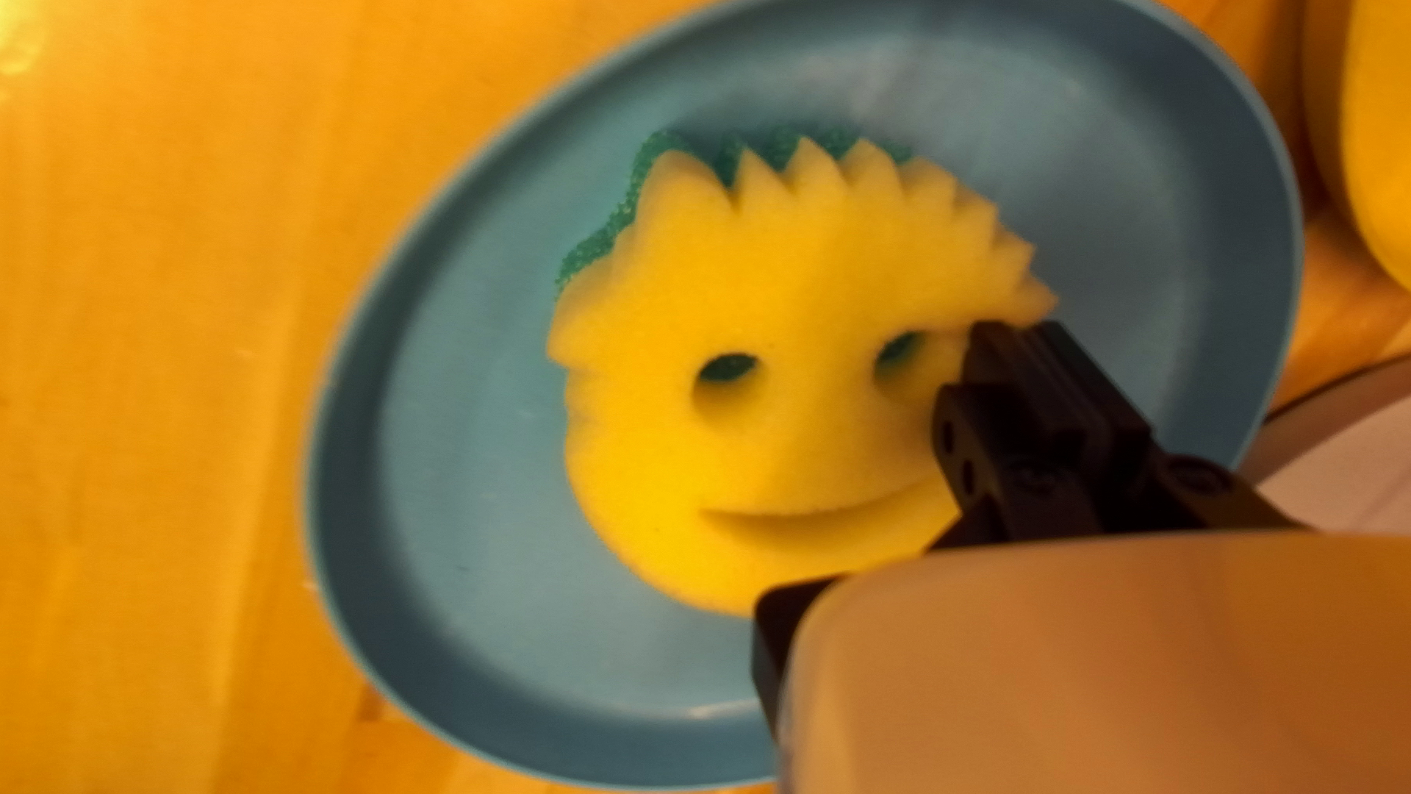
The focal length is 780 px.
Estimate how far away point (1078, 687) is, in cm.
6.5
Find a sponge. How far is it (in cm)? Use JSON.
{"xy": [802, 428], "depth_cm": 15.6}
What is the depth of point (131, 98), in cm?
13.5
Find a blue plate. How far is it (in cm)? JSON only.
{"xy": [441, 501], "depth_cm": 19.4}
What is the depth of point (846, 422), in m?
0.157
